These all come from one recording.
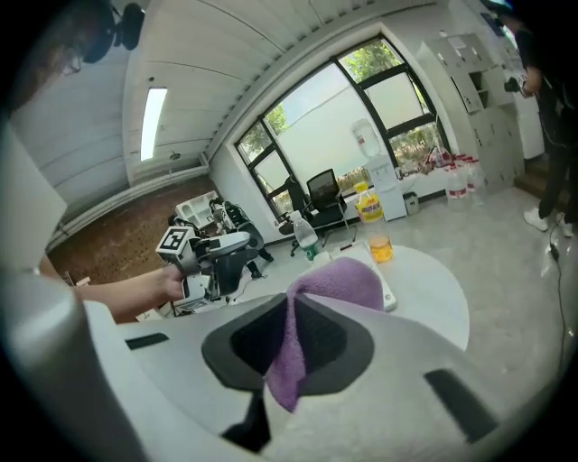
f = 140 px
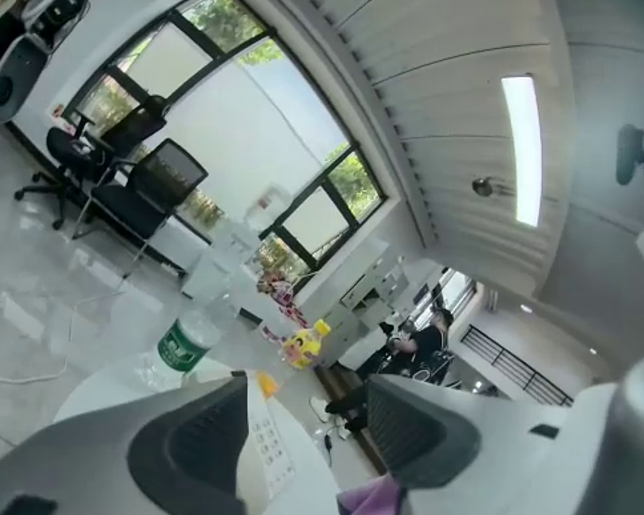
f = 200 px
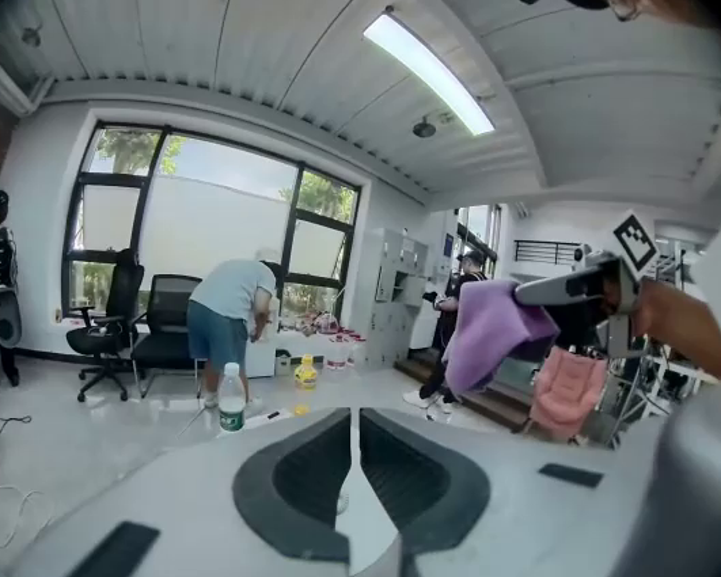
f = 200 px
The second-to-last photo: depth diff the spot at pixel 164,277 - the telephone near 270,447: 1.27 m
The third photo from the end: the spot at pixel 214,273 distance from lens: 0.23 m
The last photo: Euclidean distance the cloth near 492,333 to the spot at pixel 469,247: 5.78 m
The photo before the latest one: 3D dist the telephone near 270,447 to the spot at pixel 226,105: 2.61 m
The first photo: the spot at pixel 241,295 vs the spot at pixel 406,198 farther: the spot at pixel 241,295
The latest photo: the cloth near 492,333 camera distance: 0.21 m
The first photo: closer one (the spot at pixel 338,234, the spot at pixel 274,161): the spot at pixel 338,234
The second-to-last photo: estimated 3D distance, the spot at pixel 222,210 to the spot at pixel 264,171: 0.65 m
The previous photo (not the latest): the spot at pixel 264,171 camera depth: 2.18 m
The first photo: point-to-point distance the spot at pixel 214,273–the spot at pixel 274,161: 2.90 m
